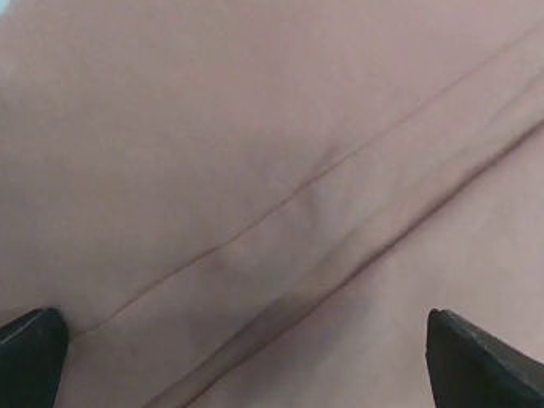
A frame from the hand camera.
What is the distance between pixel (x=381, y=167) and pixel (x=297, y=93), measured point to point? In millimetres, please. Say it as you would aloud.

thirty millimetres

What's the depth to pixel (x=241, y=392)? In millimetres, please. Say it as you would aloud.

one hundred fifty-eight millimetres

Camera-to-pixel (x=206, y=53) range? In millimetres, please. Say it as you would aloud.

one hundred forty-eight millimetres

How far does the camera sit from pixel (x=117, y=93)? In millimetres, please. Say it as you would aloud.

one hundred thirty-seven millimetres

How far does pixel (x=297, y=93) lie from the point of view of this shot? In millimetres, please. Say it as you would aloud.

one hundred fifty-six millimetres

